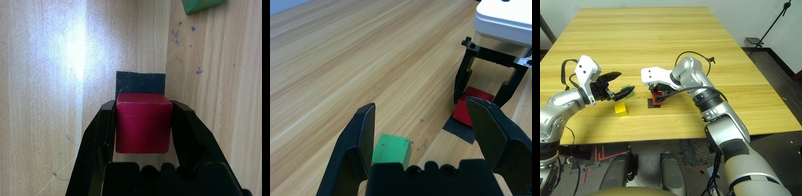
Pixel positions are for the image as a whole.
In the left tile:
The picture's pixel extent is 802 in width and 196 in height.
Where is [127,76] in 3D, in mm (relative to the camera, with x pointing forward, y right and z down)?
(159, -1, -21)

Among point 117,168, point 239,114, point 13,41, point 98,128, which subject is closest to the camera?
point 117,168

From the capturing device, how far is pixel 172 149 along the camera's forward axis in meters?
0.170

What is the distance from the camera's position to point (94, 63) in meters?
0.156

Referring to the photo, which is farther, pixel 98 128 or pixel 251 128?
pixel 251 128

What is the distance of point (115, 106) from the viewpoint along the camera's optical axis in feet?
0.389

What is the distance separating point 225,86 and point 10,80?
0.213 metres

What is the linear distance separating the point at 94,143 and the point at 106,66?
94 millimetres

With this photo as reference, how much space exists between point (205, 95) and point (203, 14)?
0.265 ft

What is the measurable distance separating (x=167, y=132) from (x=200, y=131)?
0.109ft

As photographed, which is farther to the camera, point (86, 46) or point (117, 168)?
point (86, 46)

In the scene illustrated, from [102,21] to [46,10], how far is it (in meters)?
0.052

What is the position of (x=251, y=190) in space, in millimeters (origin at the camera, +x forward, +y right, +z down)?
(181, 138, 105)

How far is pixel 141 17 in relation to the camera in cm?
15.5

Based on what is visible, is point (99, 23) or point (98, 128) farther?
point (99, 23)

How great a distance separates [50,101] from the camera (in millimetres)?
156

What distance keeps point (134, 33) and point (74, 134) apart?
0.117 metres

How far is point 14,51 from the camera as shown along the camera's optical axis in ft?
0.488

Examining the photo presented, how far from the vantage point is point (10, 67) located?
0.150m

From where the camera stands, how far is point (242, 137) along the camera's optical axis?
6.86 inches

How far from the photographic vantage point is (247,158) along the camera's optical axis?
17.7cm

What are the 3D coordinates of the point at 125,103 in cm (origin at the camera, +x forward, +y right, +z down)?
(11.4, -0.3, 0.4)

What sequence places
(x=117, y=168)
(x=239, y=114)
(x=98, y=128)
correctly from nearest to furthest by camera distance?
(x=117, y=168)
(x=98, y=128)
(x=239, y=114)
